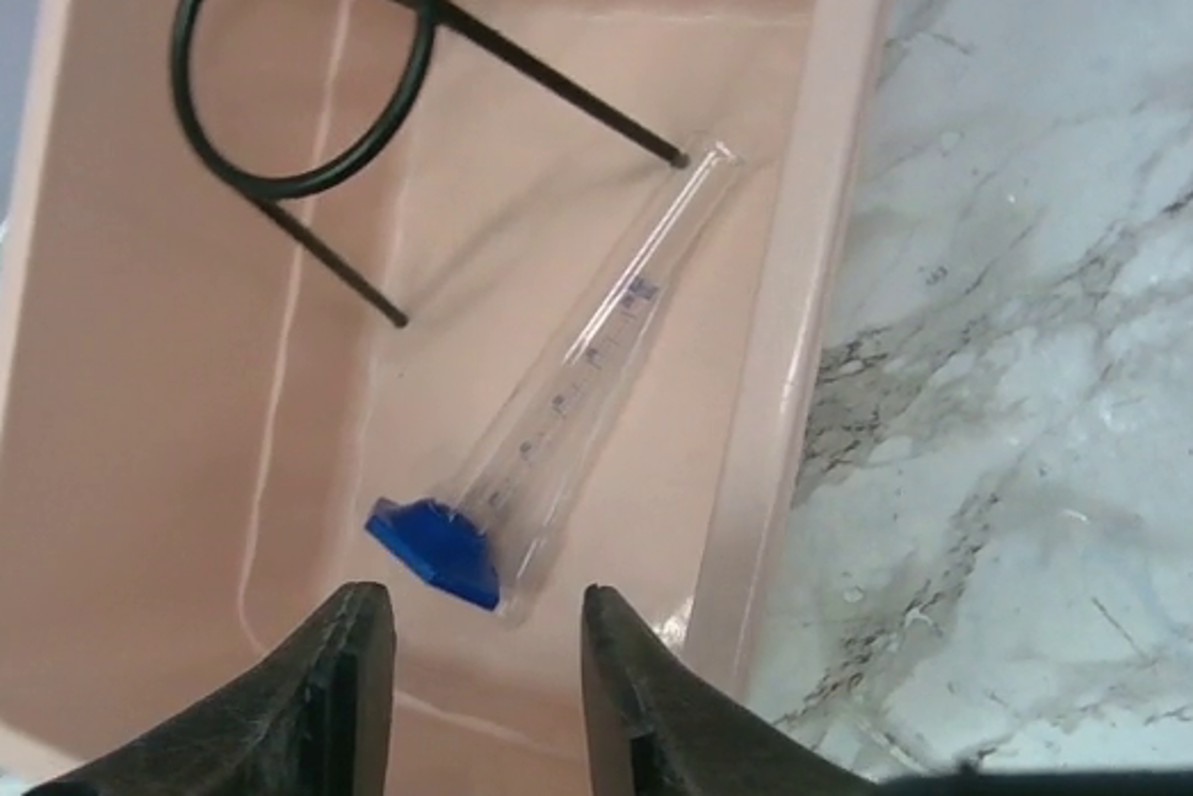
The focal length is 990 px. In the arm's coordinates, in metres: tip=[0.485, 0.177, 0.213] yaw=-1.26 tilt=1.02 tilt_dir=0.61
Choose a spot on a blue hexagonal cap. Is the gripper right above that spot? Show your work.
Blue hexagonal cap: pixel (443, 553)
Spot straight below the gripper: (764, 577)
Error right in the picture: about -0.093 m
Error up in the picture: about 0.010 m
Picture right, in the arm's axes = (cos(yaw), sin(yaw)) = (cos(-1.26), sin(-1.26)) = (0.306, -0.952)
Picture up, in the arm's axes = (-sin(yaw), cos(yaw)) = (0.952, 0.306)
Move = error right * picture right + error up * picture up = -0.093 * (0.306, -0.952) + 0.010 * (0.952, 0.306) = (-0.019, 0.092) m
Target = tip + move = (0.485, 0.177) + (-0.019, 0.092) = (0.466, 0.269) m
Distance to move = sqrt((-0.019)^2 + 0.092^2) = 0.094 m
Lined up (within 0.02 m)? 0.094 >= 0.02, so no
